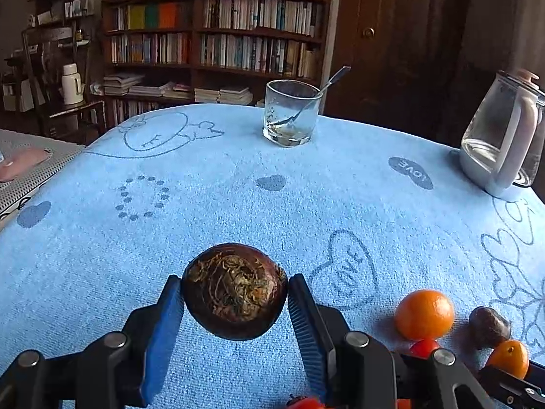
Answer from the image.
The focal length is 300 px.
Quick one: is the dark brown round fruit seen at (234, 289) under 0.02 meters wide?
no
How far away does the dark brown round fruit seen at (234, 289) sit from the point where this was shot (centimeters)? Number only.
10.9
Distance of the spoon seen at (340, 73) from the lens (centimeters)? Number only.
32.7
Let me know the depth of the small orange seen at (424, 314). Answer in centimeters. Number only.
15.8
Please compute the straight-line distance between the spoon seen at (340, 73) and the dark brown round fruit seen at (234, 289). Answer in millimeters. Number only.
317
